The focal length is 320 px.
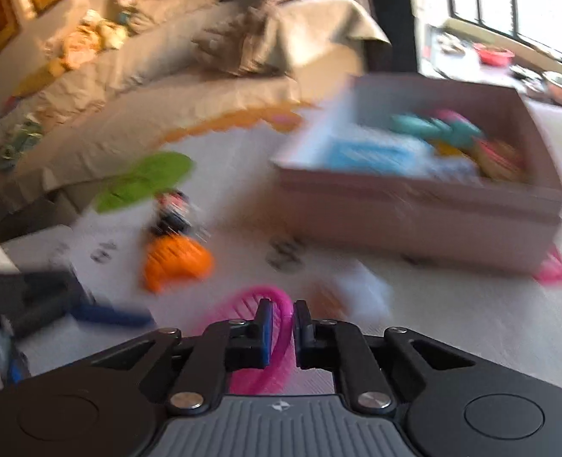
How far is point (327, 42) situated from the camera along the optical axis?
775mm

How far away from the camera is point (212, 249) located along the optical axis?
0.263m

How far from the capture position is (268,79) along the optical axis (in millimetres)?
874

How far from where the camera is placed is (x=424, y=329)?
168mm

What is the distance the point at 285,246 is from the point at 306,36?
0.753 metres

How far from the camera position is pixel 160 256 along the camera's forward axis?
23.2cm

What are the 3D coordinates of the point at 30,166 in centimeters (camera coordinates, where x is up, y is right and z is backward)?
(28.0, -111.8, -106.6)

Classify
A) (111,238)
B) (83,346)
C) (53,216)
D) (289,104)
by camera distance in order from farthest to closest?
(53,216) → (289,104) → (111,238) → (83,346)

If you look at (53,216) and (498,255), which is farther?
(53,216)

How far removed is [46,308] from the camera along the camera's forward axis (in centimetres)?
14.8

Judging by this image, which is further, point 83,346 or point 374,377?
point 83,346

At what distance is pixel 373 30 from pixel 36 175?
1.366 metres

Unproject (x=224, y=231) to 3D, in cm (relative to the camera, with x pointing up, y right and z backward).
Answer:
(-0.2, -5.0, -27.7)

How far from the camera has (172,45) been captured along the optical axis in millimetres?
1255

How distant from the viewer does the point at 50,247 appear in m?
0.554

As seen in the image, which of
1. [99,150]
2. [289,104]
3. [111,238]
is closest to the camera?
[111,238]

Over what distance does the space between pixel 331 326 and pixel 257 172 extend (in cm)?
26.0

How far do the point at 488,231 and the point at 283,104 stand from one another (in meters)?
0.366

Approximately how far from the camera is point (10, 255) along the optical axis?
58.8 cm

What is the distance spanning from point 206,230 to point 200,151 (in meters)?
0.167

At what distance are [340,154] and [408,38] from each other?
1.306 meters

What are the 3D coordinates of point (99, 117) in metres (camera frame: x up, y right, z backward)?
(0.468, -0.763, -1.123)

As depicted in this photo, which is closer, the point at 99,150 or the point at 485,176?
the point at 485,176
